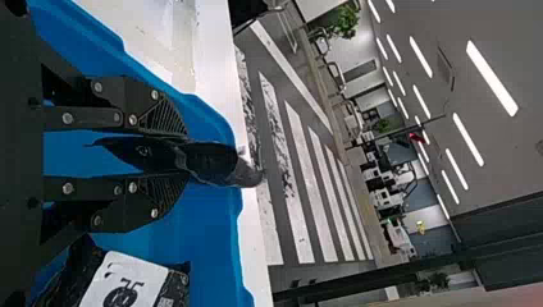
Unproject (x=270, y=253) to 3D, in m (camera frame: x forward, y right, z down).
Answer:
(2.057, -0.037, 0.755)

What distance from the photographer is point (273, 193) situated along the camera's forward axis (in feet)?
8.192

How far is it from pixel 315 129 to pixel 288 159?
7.436 ft

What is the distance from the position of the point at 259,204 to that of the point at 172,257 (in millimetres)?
1926

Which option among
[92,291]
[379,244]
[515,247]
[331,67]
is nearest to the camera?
[92,291]

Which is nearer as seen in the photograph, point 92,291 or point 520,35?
point 92,291

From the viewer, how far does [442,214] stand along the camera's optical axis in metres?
8.964

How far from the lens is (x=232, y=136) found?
0.361 m

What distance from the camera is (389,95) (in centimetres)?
804.1

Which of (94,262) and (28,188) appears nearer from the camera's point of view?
(28,188)

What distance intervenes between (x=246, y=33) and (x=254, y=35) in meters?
0.309

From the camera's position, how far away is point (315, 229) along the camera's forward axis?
3.191m

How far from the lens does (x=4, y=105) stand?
0.085 meters

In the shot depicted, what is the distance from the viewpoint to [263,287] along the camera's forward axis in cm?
43.2

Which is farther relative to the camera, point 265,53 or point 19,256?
point 265,53

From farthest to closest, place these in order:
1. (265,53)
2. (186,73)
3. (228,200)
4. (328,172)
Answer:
1. (328,172)
2. (265,53)
3. (186,73)
4. (228,200)

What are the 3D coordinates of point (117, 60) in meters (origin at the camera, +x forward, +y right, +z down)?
(0.243, -0.140, -0.081)

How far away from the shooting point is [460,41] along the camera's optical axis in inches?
170.13

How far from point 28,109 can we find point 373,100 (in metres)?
8.724

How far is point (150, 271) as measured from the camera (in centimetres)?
21.0

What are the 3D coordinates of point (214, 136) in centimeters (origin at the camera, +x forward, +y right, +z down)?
(35.1, -7.7, -2.0)

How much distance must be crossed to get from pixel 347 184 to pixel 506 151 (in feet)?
9.454

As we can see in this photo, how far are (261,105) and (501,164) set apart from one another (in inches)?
168.55
